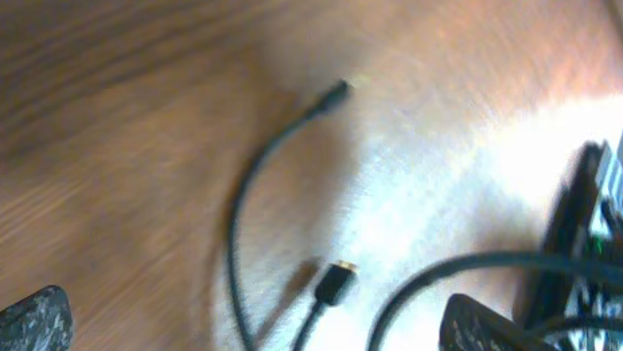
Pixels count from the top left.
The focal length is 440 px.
**Give the depth of the point at (89, 39) relative to the camera. No need to be exact. Tell me briefly.**
Estimated at 18 centimetres.

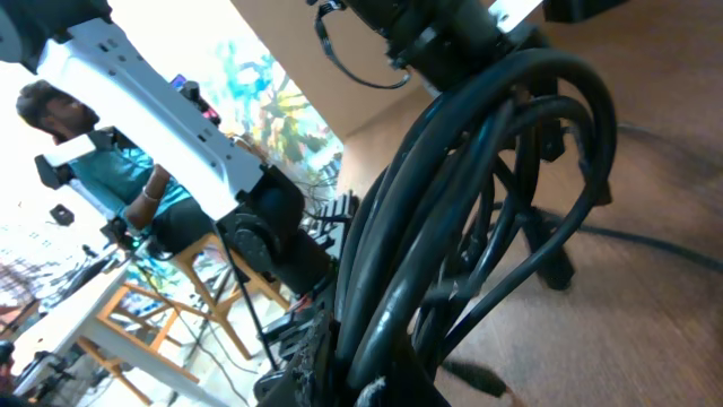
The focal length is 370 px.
**Give the depth of the point at (158, 57) relative to the camera. No need to be exact. Tell me briefly.**
Estimated at 245 centimetres.

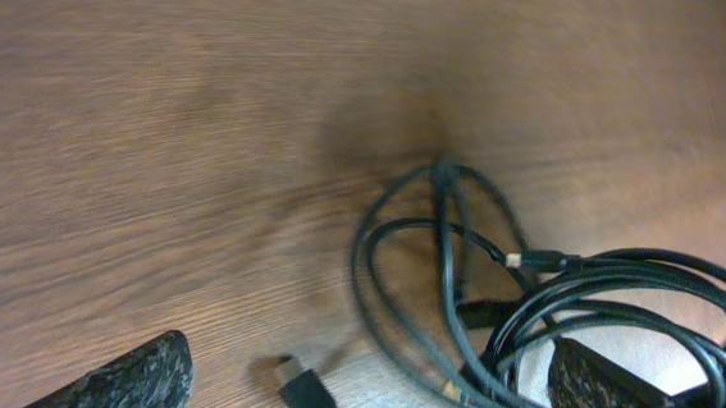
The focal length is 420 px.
**Give the depth of the point at (224, 334) relative to the camera. No need to be exact. Tell me briefly.**
Estimated at 20 centimetres.

